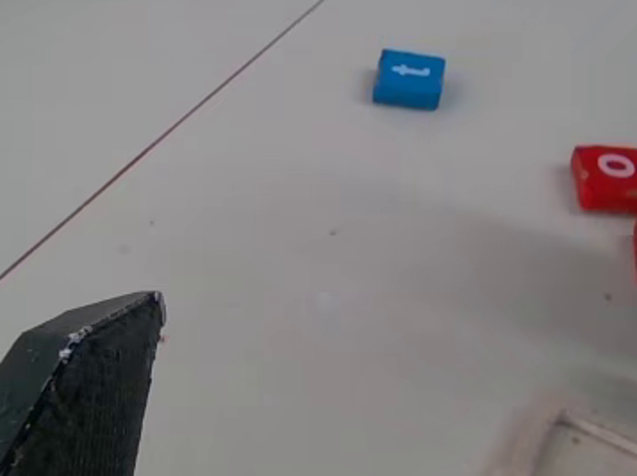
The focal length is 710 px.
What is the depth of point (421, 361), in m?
0.207
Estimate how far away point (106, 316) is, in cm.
8.3
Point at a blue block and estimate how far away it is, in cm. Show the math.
Pixel: (409, 81)
Edges: (380, 75), (441, 85)
Size in the image = sqrt((441 - 380)^2 + (85 - 75)^2) = 62 px
Physical size: about 2.6 cm
Depth = focal length * physical size / size in the image = 710 * 2.6 / 62 = 29.8 cm
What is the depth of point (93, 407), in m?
0.076
